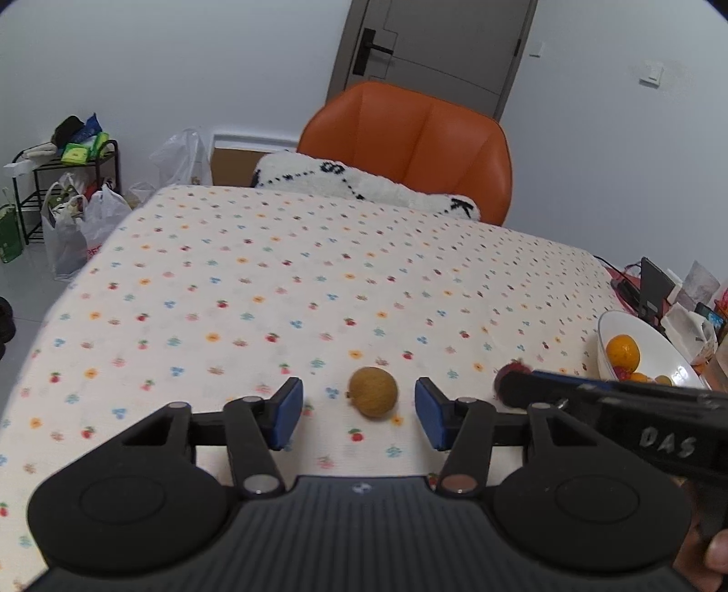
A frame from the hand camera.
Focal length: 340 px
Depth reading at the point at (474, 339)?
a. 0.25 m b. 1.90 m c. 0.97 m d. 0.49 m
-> a
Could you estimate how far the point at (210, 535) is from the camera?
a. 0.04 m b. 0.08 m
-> a
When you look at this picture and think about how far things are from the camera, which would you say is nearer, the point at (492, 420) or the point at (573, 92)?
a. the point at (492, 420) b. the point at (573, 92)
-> a
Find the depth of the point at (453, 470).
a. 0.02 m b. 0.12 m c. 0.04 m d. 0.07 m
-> d
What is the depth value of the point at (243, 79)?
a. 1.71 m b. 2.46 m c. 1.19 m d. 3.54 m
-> c
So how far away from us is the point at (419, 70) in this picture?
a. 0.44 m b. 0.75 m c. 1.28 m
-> c
